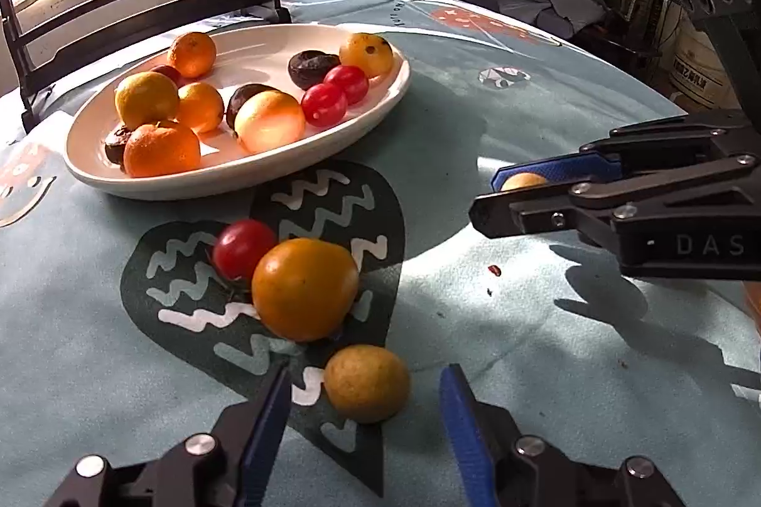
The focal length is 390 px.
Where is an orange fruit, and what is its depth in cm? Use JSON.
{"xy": [306, 278], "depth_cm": 13.1}
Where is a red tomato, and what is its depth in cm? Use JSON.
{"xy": [240, 247], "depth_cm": 14.9}
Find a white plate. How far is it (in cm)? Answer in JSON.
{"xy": [250, 54], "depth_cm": 31.6}
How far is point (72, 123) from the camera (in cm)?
21.0
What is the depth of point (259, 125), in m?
0.185
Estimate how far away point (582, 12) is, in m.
0.776
